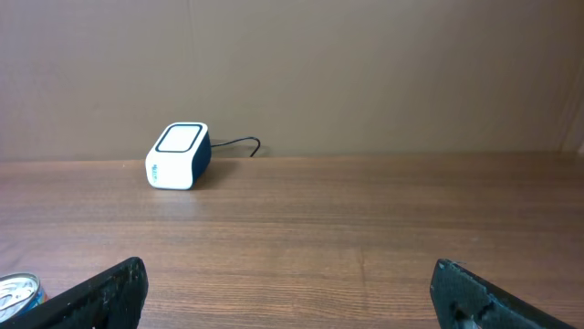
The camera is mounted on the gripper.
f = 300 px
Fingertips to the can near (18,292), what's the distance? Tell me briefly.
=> The distance separating the can near (18,292) from the fingertips is 34.6 cm.
